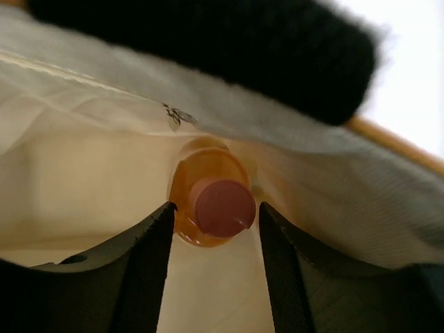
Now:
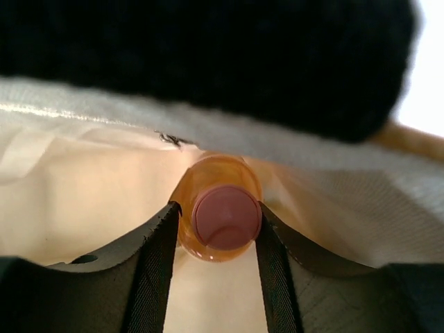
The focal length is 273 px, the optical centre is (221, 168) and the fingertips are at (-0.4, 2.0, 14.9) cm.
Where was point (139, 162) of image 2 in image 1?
[123, 146]
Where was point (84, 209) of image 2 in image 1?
[64, 192]
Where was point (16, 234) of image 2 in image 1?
out of view
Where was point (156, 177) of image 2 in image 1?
[140, 164]
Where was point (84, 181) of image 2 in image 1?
[66, 163]
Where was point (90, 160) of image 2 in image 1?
[73, 141]
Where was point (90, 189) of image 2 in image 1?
[71, 171]
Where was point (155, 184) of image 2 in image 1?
[140, 171]
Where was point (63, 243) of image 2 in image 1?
[40, 225]
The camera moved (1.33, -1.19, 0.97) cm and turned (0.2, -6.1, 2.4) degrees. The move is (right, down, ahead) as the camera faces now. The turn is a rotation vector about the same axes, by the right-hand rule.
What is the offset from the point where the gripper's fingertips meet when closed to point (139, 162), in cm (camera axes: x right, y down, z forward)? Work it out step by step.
In image 1: (123, 146)
Lens distortion: small
Corrected for the turn = (123, 146) rotated by (-0.2, 6.1, -2.4) degrees = (154, 151)
Parallax in x = 154 − 139 = 15 px
Pixels from centre = 154 − 221 = -67 px
Depth = (focal length × move right − pixels from centre × move ahead) / parallax = (273 × 1.33 − (-67) × 0.97) / 15 = (363.09 − (-64.99)) / 15 = 428.08 / 15 = 28.5 cm
Right of the camera = (x − centre x) × depth / focal length = (139 − 221) × 28.5 / 273 = -8.6 cm
Down from the camera = (y − centre y) × depth / focal length = (162 − 168) × 28.5 / 273 = -0.6 cm
From the fingertips = (right, down, depth) − fingertips = (-8.6, -0.6, 28.5) − (-0.4, 2.0, 14.9) = (-8.2, -2.6, 13.6) cm
Between the fingers? no
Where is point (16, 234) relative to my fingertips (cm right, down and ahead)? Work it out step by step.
In image 1: out of view, so can't triangulate
Depth by eye ≈ 28.0 cm
Right of the camera ≈ -21.4 cm
Down from the camera ≈ 6.9 cm
From the fingertips = (right, down, depth) − fingertips = (-21.4, 6.9, 28.0) − (-0.4, 2.0, 14.9) = (-21.0, 4.9, 13.1) cm
Between the fingers? no
